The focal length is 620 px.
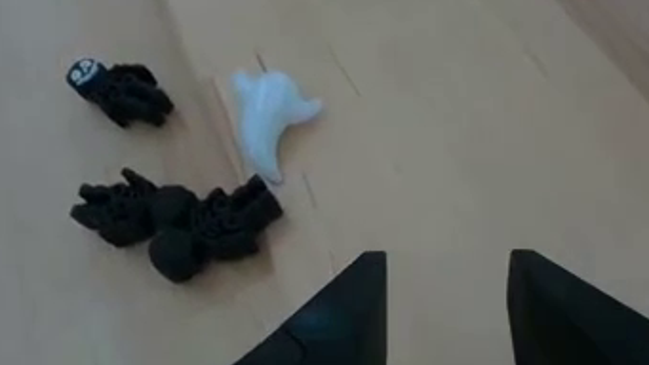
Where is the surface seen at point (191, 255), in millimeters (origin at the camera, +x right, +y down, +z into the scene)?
(-34, 19, 165)

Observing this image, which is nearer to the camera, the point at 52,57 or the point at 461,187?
the point at 461,187

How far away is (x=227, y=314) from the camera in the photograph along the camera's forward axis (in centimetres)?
16.4

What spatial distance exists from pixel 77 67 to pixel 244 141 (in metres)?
0.06

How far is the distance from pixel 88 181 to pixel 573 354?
16.7 cm

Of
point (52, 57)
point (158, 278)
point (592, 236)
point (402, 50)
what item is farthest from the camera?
point (52, 57)

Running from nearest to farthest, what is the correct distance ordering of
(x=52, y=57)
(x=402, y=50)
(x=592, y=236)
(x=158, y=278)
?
1. (x=592, y=236)
2. (x=158, y=278)
3. (x=402, y=50)
4. (x=52, y=57)

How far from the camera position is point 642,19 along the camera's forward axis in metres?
0.19

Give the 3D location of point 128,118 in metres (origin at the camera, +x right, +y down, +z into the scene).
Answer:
(-0.061, -0.020, 0.203)

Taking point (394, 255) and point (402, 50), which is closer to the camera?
point (394, 255)

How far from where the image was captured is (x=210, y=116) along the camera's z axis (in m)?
0.20

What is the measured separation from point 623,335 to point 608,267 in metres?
0.08

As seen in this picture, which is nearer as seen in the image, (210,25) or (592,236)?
(592,236)

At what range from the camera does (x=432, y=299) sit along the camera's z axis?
152 millimetres

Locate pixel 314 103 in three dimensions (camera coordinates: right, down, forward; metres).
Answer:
(-0.002, -0.025, 0.194)

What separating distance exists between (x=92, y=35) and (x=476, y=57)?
0.14 meters

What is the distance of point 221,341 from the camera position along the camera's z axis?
16.0 centimetres

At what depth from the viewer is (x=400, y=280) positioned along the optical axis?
0.515 feet

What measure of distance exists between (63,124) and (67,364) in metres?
0.09

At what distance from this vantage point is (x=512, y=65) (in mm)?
189

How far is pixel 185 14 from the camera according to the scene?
23.1 centimetres

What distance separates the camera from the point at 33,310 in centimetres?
17.9

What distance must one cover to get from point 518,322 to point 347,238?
0.08 metres
